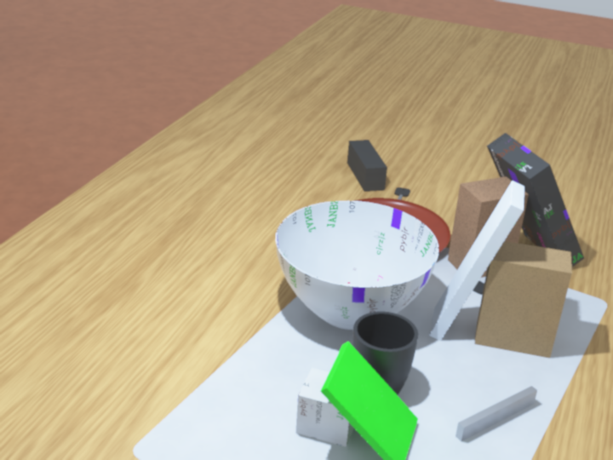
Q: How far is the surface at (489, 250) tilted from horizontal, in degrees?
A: 90 deg.
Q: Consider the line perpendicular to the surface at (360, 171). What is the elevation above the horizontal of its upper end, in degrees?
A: 0 deg.
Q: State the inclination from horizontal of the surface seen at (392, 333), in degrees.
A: 87 deg.
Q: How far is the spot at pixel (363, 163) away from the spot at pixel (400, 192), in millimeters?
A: 75 mm.
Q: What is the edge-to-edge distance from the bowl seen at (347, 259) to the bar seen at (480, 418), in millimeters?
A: 152 mm.
